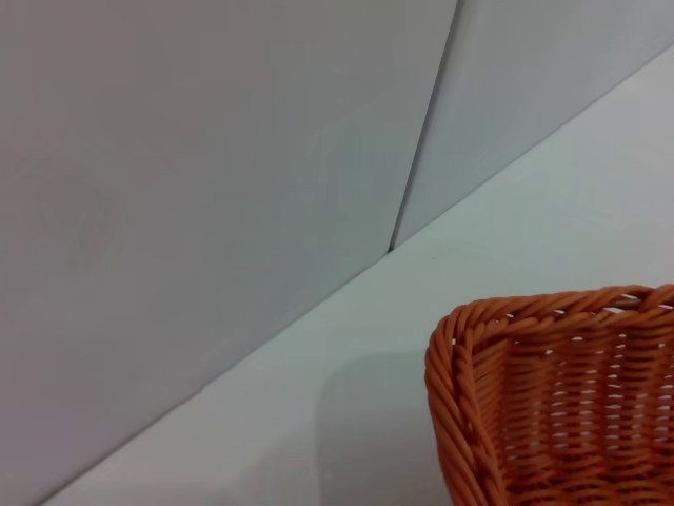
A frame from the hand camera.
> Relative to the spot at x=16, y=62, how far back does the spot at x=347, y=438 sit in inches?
6.6in
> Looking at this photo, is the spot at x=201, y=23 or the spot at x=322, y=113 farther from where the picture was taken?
the spot at x=322, y=113
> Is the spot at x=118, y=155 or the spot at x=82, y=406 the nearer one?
the spot at x=118, y=155
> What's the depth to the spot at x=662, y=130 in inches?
19.6in
